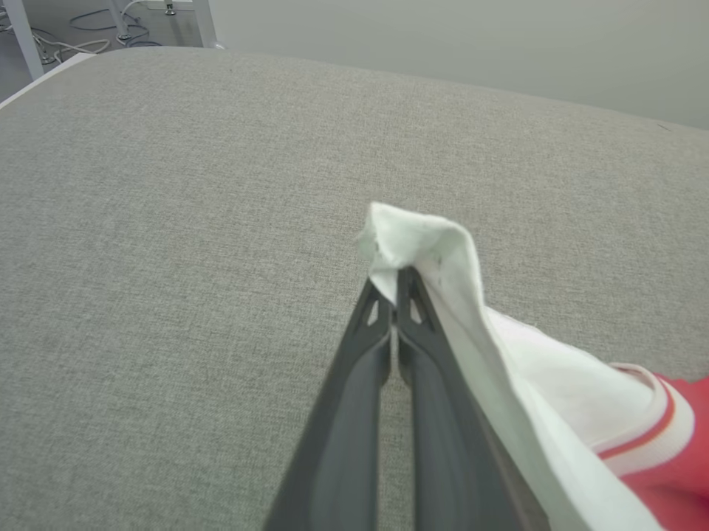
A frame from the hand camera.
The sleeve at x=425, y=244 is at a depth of 8.8 cm.
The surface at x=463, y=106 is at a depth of 32.6 cm.
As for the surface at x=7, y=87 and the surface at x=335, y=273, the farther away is the surface at x=7, y=87.
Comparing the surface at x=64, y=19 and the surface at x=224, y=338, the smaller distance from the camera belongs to the surface at x=224, y=338.
